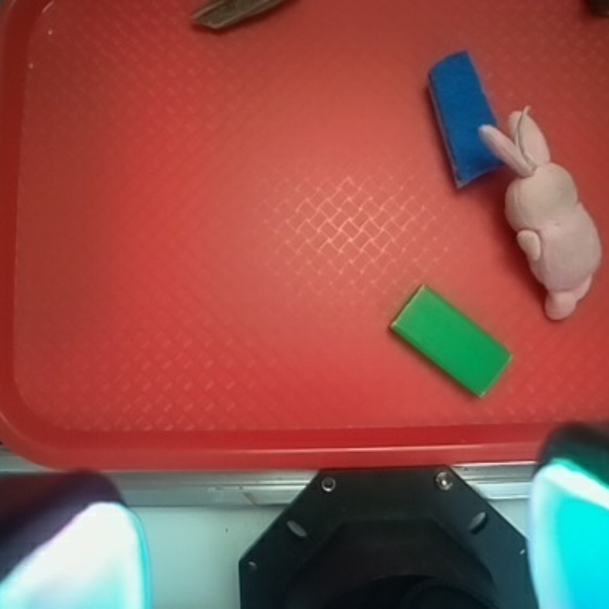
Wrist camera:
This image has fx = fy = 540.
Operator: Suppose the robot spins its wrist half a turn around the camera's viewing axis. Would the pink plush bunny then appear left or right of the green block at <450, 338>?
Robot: left
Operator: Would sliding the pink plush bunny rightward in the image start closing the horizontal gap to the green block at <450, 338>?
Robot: no
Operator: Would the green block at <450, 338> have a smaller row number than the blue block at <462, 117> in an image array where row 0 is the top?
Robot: no
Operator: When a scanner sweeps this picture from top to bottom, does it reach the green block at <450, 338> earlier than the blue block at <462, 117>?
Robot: no
